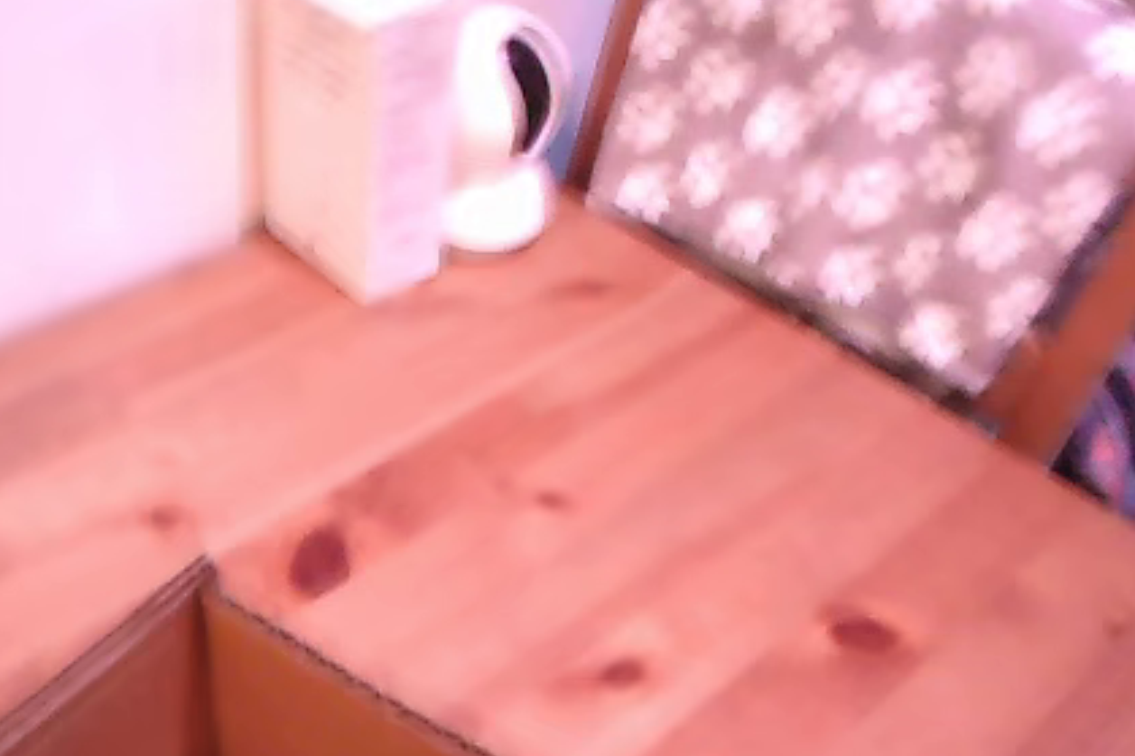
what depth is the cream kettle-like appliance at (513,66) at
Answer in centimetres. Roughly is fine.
Close to 62 centimetres.
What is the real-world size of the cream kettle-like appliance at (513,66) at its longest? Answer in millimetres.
I'd put the cream kettle-like appliance at (513,66) at 119 millimetres.
